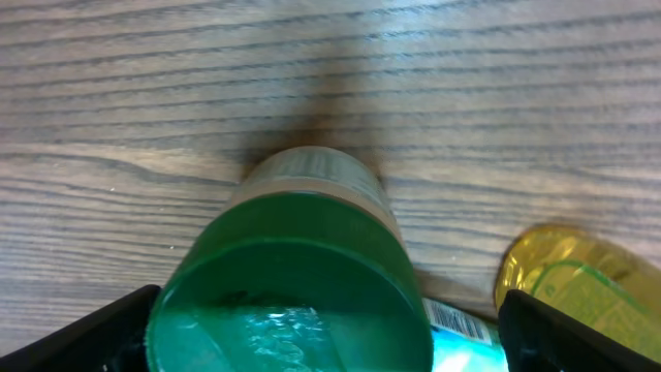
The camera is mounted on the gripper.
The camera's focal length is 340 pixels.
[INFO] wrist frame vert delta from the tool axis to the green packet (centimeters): 6.1 down
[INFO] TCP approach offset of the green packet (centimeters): 3.2
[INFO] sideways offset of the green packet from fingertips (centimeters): 6.3 to the right
